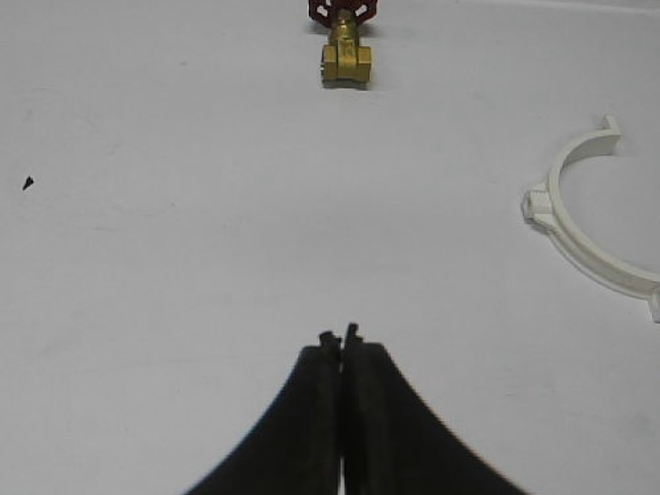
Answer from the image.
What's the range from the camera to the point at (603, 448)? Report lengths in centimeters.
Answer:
~33.8 centimeters
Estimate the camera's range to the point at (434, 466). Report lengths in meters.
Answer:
~0.079 meters
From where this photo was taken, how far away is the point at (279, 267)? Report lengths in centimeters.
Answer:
~37.9 centimeters
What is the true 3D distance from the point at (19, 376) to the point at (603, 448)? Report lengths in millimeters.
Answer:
~301 millimeters
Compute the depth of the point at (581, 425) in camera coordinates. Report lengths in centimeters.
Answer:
~34.3 centimeters
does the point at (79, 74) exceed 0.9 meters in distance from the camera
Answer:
No
